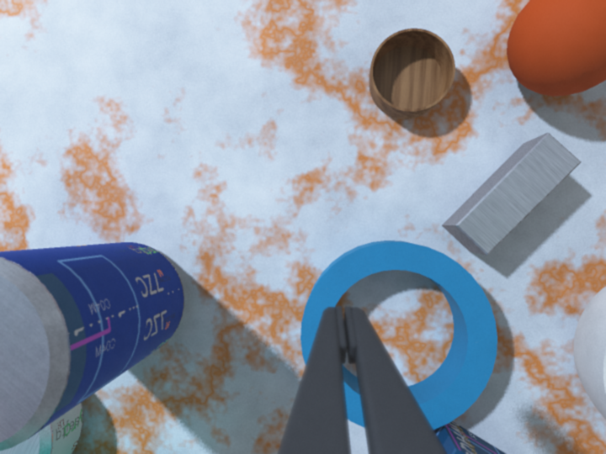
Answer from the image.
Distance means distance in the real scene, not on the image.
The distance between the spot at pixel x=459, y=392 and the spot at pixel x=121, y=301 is 18.0 cm.
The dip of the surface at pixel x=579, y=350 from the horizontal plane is 74 deg.
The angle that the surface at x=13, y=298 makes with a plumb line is 90 deg.
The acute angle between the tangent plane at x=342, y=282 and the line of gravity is 90 deg.
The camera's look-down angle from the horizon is 85 deg.
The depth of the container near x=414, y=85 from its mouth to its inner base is 1.7 cm.
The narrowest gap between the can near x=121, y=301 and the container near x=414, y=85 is 16.1 cm.
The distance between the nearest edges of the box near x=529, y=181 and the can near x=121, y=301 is 16.5 cm.
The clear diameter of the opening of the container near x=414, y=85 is 4.4 cm.
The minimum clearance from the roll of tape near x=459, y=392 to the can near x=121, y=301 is 7.7 cm.
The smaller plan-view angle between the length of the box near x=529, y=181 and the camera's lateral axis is 46 deg.
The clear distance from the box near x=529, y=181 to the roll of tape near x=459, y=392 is 1.3 cm.
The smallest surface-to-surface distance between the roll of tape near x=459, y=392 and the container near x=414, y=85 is 7.4 cm.
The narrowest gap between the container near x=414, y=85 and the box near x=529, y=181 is 5.2 cm.
